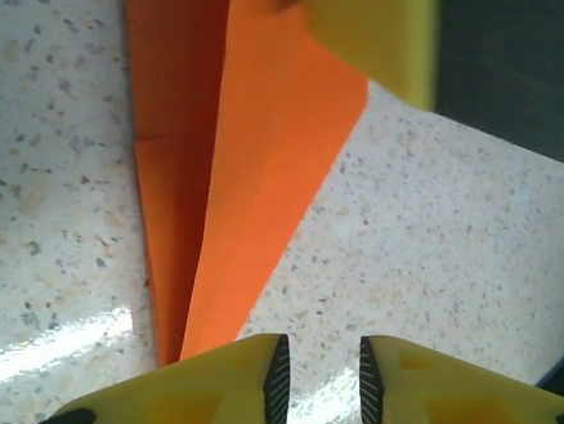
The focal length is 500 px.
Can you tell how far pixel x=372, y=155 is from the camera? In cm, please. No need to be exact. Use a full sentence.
In this image, the depth of pixel x=372, y=155 is roughly 20 cm.
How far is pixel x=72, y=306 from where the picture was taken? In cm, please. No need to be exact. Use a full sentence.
The camera sees pixel x=72, y=306 at a depth of 14 cm.
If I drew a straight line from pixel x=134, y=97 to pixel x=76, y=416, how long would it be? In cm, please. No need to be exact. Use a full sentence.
distance from pixel x=134, y=97 to pixel x=76, y=416 is roughly 9 cm
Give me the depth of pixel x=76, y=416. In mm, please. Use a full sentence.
Pixel x=76, y=416 appears at a camera distance of 66 mm.
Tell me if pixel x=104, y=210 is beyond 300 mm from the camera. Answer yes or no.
No
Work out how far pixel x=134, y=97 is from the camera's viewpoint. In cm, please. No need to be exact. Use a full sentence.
The estimated depth of pixel x=134, y=97 from the camera is 14 cm.
